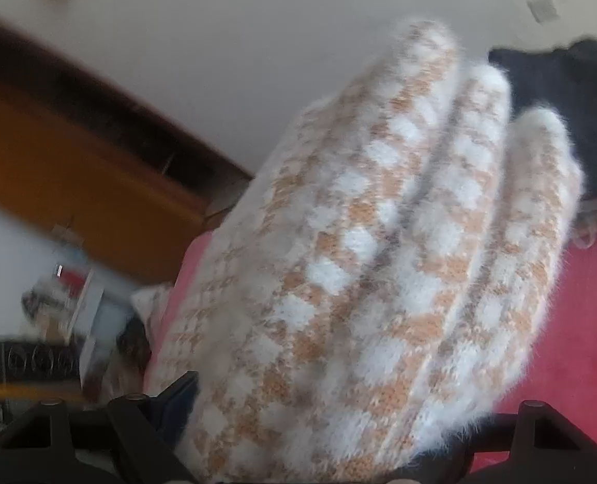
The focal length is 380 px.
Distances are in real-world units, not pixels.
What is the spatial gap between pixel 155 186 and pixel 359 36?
171.7 centimetres

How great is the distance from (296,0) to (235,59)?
389 mm

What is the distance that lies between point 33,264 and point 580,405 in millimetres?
2385

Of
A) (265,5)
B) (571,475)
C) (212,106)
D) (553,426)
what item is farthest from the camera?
(212,106)

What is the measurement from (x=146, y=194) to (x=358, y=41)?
66.20 inches

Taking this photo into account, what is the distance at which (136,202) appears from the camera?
7.400 feet

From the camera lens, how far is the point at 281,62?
137.8cm

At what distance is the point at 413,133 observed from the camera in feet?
0.301

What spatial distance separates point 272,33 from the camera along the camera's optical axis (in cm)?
125.7

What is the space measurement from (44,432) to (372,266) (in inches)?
3.42

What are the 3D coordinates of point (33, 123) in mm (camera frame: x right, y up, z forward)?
(-1578, 770, 1848)

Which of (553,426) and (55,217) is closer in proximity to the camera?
(553,426)

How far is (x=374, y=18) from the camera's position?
3.640 ft

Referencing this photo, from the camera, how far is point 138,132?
2.367 meters

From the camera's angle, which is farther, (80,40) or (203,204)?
(203,204)

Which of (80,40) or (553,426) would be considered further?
(80,40)

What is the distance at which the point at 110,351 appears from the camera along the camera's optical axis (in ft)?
5.931

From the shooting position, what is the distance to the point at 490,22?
978mm

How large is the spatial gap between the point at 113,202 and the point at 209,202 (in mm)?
700

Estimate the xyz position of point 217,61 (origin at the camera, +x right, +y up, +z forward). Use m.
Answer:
(-0.322, 0.743, 1.426)

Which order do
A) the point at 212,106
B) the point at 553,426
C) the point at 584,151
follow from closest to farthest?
the point at 553,426
the point at 584,151
the point at 212,106

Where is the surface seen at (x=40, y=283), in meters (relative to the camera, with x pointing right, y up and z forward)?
(-1.429, -0.191, 1.782)

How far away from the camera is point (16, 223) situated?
1.794 m
